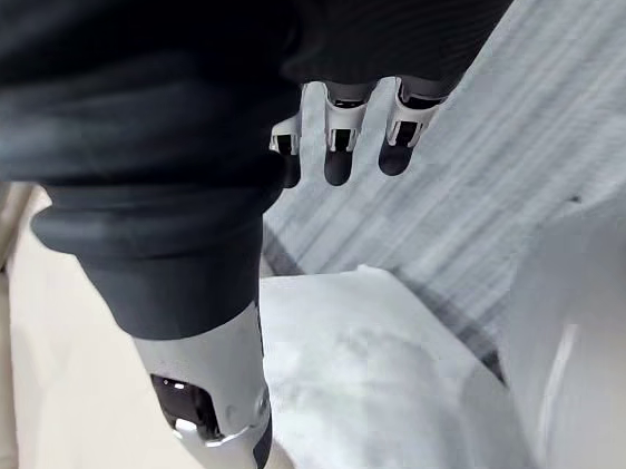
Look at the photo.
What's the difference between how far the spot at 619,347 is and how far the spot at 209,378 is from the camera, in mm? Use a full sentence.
Along the optical axis, the spot at 619,347 is offset behind the spot at 209,378 by 108 mm.
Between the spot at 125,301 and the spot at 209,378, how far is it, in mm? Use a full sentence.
The real-world distance between the spot at 209,378 and the spot at 125,301 is approximately 22 mm.
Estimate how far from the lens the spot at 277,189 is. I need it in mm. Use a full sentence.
The spot at 277,189 sits 62 mm from the camera.
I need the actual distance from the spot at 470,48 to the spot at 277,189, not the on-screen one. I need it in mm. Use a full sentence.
A straight line from the spot at 470,48 to the spot at 277,189 would be 57 mm long.
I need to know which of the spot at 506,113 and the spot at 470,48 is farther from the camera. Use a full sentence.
Comparing the spot at 506,113 with the spot at 470,48, the object at greater depth is the spot at 506,113.
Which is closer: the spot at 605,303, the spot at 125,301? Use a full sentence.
In this photo, of the spot at 605,303 and the spot at 125,301, the one closer to the camera is the spot at 125,301.
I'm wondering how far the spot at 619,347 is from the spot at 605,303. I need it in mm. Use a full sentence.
The Euclidean distance from the spot at 605,303 to the spot at 619,347 measures 25 mm.
